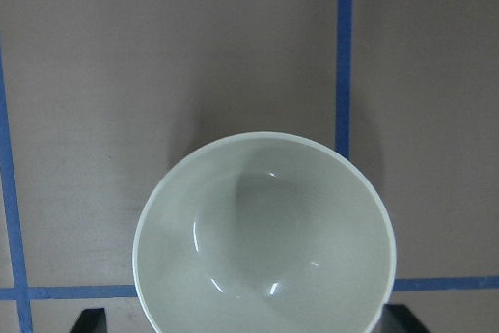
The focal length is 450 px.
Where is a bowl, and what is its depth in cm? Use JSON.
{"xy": [264, 255], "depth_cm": 33.1}
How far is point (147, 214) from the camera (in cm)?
24.9
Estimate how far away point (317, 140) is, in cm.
31.3
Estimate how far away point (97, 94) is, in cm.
30.9
